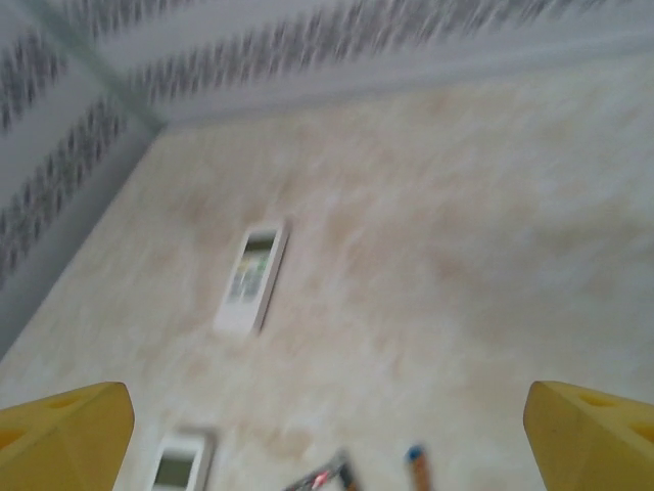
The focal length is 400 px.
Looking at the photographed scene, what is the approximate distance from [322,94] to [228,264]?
29.4cm

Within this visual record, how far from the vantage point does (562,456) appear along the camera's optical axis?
0.264ft

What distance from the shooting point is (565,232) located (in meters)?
0.318

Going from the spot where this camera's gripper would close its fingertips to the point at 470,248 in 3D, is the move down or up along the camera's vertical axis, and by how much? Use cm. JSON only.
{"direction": "up", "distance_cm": 3.7}

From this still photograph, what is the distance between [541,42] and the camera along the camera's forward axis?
0.442m

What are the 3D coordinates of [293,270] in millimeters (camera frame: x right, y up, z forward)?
(-35, -22, 425)

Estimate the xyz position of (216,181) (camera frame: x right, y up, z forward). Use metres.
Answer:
(-0.163, 0.100, 0.590)

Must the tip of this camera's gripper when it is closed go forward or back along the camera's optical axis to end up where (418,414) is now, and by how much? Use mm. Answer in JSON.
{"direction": "forward", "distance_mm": 199}

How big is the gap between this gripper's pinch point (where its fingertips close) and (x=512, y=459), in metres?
0.221

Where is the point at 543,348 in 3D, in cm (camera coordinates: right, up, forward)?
(15.2, -6.9, 28.0)

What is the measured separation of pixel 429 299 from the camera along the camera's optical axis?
0.339 meters

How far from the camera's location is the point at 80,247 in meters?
0.705

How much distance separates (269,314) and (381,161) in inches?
8.33

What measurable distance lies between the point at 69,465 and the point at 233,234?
1.444ft

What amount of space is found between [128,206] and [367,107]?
1.405ft

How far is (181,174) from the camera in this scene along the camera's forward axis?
0.649 m

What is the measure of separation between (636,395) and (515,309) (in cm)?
8.7

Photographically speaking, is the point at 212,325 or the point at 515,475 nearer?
the point at 515,475

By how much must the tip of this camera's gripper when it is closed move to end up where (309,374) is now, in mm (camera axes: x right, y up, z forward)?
(-16, -73, 257)

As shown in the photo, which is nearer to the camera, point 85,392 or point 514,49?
point 85,392

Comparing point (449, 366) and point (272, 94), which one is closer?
point (449, 366)

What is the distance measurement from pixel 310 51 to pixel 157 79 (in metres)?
0.324

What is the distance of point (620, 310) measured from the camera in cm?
27.2

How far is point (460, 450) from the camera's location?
0.268m

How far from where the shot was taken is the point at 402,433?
29.1 cm

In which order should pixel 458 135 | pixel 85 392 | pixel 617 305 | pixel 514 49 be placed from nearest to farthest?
pixel 85 392 → pixel 617 305 → pixel 458 135 → pixel 514 49

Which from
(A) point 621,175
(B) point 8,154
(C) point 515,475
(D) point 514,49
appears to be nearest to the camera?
(C) point 515,475
